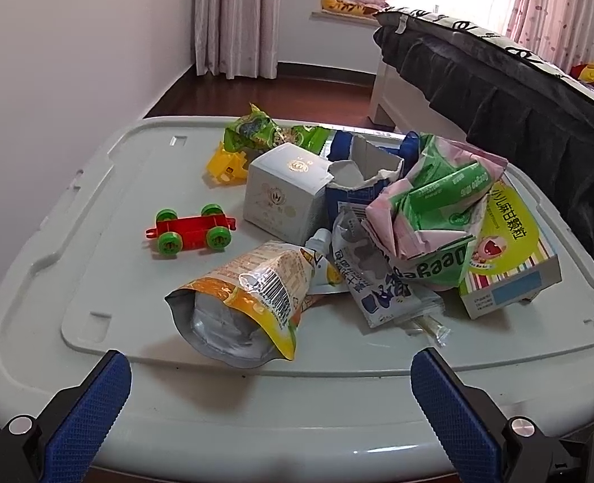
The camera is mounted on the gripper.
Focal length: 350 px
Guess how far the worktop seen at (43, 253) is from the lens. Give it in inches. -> Depth: 9.4 in.
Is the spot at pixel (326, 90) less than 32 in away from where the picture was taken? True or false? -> false
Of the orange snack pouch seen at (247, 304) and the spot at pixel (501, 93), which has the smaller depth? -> The orange snack pouch seen at (247, 304) sits closer.
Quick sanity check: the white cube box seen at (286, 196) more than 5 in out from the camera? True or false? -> true
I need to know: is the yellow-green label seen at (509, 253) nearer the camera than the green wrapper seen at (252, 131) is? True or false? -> true
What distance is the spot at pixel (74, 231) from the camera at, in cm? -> It's roughly 26.9 cm from the lens.
